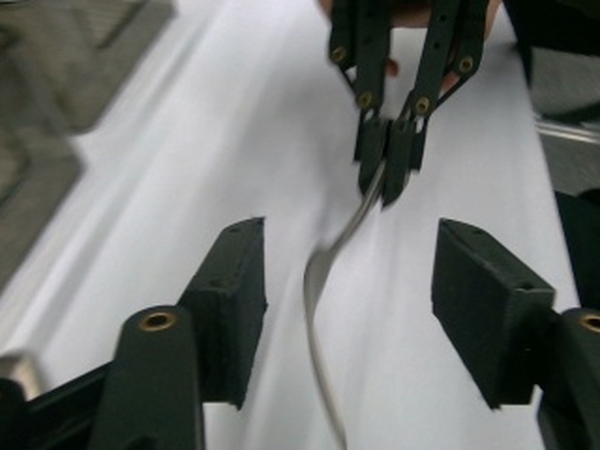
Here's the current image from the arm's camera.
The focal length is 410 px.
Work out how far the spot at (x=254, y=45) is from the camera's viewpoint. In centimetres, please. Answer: 30.0 cm.
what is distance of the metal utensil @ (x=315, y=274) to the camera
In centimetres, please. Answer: 19.7 cm.
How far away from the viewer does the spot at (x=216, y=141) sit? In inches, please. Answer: 9.6 in.
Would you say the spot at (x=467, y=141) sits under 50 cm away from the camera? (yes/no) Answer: Yes.
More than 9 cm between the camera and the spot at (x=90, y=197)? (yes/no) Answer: Yes.
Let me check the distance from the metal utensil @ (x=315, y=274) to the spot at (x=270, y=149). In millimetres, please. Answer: 87 mm.
